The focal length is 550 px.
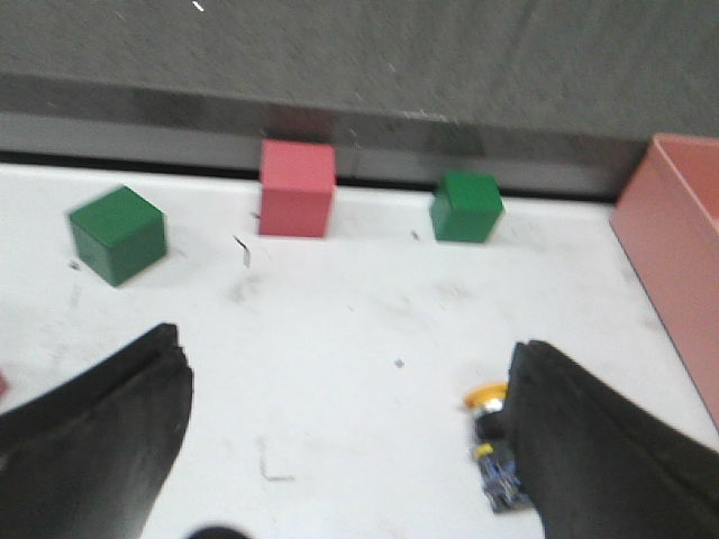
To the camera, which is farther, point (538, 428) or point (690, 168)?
point (690, 168)

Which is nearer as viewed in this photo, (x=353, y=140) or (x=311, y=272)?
(x=311, y=272)

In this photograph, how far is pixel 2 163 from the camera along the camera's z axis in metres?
0.480

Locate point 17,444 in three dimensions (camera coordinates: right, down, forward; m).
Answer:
(-0.040, 0.023, 0.065)

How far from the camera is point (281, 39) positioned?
512 millimetres

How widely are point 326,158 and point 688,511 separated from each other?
0.415 meters

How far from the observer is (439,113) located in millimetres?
476

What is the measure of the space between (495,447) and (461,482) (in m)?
0.032

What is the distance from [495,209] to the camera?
1.543 feet

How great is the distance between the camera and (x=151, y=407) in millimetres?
93

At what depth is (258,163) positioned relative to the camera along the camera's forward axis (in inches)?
19.81

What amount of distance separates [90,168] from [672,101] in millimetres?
566

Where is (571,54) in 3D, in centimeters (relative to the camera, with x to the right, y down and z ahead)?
(22.7, -20.5, 59.8)

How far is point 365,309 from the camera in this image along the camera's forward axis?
43.7cm

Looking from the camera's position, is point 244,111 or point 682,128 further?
point 682,128

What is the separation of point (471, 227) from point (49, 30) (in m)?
0.389

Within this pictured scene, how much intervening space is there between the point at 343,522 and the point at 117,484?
275 millimetres

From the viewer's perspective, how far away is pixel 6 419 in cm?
7.1

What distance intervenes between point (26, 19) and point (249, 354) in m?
0.341

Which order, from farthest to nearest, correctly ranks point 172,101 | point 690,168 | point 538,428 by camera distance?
point 690,168 → point 172,101 → point 538,428

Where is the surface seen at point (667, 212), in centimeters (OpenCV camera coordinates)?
(26.1, -2.7, 47.2)

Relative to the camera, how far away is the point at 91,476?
77mm

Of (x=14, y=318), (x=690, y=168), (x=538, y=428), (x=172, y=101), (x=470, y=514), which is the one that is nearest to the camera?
(x=538, y=428)
